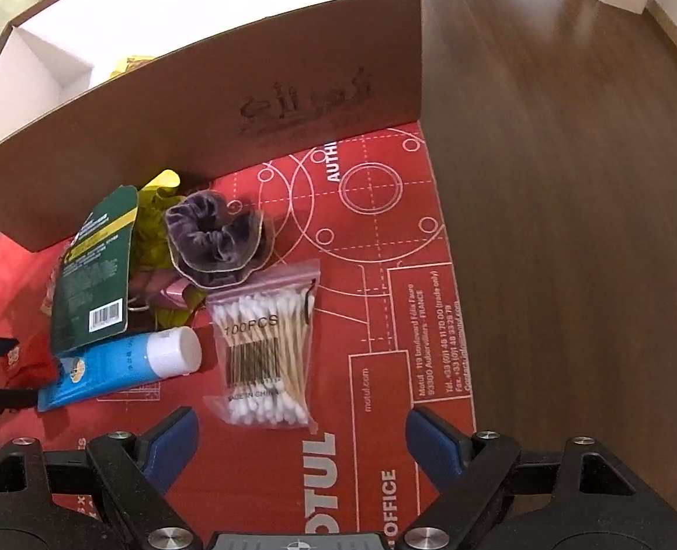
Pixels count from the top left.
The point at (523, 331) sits 907 millimetres from the camera.
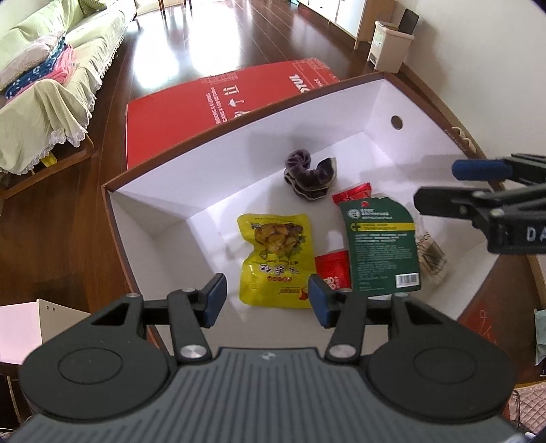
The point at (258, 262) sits 250 millimetres from the camera.
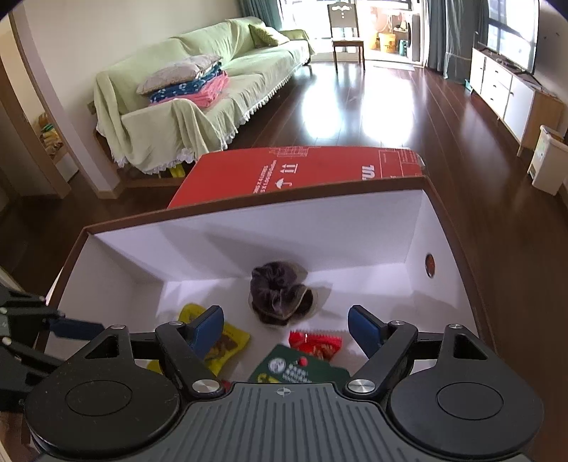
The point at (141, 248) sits 251 millimetres from the camera.
